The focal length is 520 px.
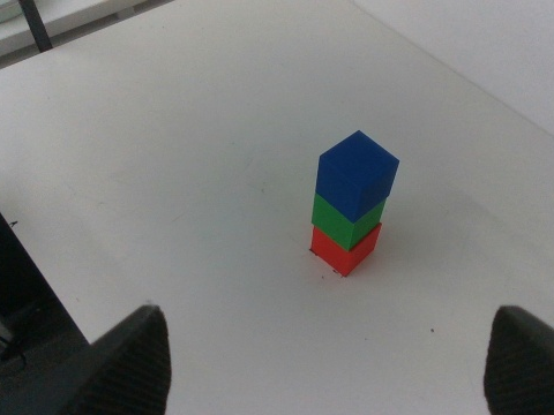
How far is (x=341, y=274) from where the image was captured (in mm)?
543

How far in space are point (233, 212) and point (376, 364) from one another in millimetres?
224

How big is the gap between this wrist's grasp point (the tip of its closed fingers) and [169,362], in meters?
0.036

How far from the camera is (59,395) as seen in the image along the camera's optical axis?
0.079 m

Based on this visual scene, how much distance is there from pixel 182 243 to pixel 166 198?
6.3 centimetres

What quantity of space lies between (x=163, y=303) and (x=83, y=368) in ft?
1.473

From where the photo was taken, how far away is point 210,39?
756mm

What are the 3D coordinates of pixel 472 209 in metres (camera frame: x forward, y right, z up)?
(0.595, 0.226, -0.002)

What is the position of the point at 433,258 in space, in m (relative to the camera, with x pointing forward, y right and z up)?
(0.557, 0.169, -0.055)

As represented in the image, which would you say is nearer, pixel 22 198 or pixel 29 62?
pixel 22 198

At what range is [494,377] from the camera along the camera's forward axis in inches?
4.46

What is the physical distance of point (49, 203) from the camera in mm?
590

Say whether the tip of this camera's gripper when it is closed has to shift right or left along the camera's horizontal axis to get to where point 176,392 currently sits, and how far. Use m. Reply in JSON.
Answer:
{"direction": "left", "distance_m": 0.102}

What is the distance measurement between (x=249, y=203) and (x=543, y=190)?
34.9cm

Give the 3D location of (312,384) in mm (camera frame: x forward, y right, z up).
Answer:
(479, 32, -162)

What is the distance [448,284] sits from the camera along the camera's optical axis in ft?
1.769

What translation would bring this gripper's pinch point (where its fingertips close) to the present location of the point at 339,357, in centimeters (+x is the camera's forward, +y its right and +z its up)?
(37.5, 4.8, -11.1)

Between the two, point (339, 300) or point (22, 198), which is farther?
point (22, 198)

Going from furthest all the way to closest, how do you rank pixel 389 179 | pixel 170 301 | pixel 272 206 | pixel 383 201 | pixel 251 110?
1. pixel 251 110
2. pixel 272 206
3. pixel 170 301
4. pixel 383 201
5. pixel 389 179

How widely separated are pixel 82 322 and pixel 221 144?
0.257m

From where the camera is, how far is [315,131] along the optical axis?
0.659m

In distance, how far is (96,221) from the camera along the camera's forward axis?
0.577 meters

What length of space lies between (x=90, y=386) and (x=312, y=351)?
0.435 metres

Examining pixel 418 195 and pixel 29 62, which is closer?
pixel 418 195

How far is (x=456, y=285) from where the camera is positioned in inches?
21.24

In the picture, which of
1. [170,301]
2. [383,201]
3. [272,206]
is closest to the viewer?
[383,201]

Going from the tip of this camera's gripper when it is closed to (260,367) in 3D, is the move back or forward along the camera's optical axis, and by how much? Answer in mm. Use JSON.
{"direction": "forward", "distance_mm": 370}
